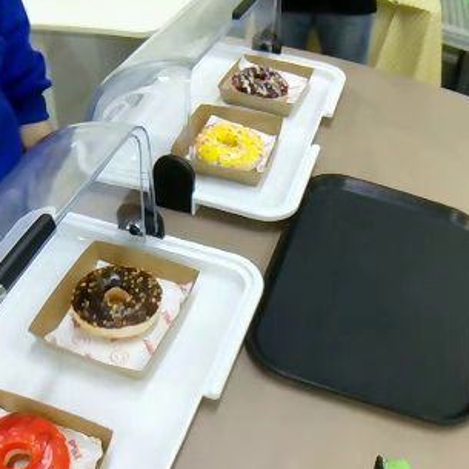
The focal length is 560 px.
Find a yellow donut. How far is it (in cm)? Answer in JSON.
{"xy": [225, 143], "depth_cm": 73.9}
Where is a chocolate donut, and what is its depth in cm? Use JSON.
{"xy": [119, 297], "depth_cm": 57.4}
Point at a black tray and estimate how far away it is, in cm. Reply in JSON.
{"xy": [374, 305], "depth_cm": 60.3}
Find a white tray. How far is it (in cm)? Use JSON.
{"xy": [149, 411], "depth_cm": 51.9}
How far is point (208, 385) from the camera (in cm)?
51.6
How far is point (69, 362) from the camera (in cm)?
55.0
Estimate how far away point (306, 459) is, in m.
0.490
